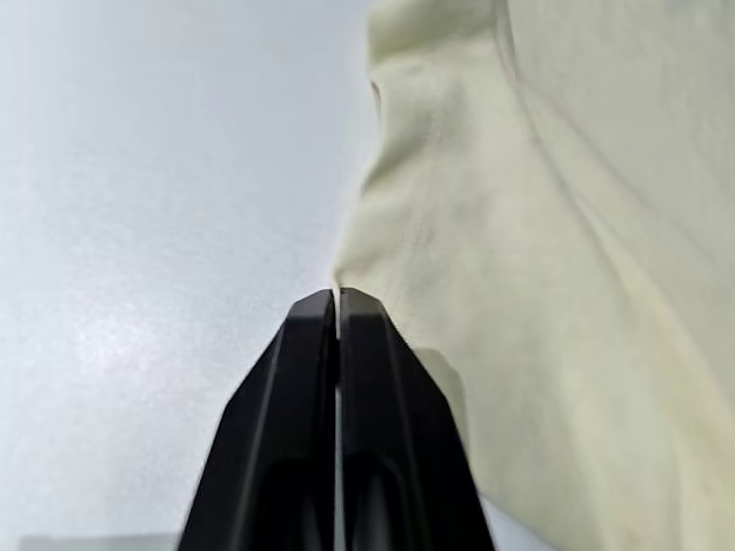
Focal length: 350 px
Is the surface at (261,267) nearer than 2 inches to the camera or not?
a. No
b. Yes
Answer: a
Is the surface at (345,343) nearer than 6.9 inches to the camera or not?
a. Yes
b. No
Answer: a
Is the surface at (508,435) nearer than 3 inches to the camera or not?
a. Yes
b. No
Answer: b
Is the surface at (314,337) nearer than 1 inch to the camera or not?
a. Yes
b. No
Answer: b
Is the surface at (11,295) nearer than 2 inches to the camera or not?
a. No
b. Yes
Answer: a
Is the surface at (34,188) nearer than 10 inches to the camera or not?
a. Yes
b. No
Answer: a
